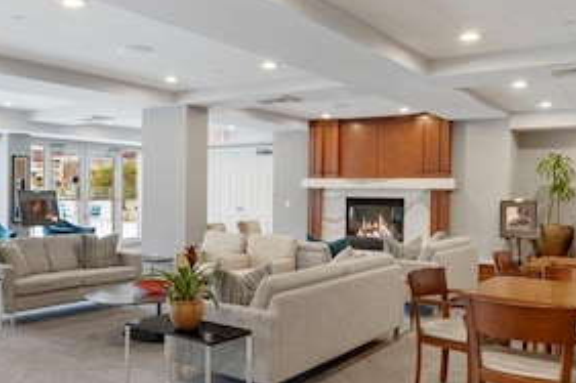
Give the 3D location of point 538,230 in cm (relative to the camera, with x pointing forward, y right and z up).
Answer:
(934, 333, -54)

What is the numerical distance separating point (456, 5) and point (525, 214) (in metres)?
5.56

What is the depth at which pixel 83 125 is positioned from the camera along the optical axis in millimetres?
10522

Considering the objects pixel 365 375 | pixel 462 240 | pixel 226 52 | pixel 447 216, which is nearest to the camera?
pixel 365 375

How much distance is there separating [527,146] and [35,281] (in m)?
7.89

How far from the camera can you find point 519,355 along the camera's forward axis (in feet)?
12.0

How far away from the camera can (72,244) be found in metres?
6.71

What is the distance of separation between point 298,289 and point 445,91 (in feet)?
11.3

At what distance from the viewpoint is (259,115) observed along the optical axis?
956 cm

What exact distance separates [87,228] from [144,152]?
12.6ft

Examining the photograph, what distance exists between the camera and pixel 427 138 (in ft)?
32.1

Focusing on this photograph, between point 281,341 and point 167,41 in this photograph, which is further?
point 167,41

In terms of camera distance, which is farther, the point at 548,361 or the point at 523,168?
the point at 523,168

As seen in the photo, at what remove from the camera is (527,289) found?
14.2ft

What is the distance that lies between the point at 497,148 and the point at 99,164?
7.22 metres

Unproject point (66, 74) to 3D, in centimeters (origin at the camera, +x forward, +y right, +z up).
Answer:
(615, -231, 122)

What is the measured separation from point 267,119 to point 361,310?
5353mm

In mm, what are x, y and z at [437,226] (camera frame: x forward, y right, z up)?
(9674, 2097, -517)

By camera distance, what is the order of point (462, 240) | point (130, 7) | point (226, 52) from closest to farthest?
point (130, 7), point (226, 52), point (462, 240)

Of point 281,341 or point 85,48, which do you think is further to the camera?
point 85,48

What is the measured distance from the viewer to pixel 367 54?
16.0ft

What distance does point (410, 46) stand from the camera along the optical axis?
5489 millimetres

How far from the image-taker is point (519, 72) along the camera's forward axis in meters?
5.86
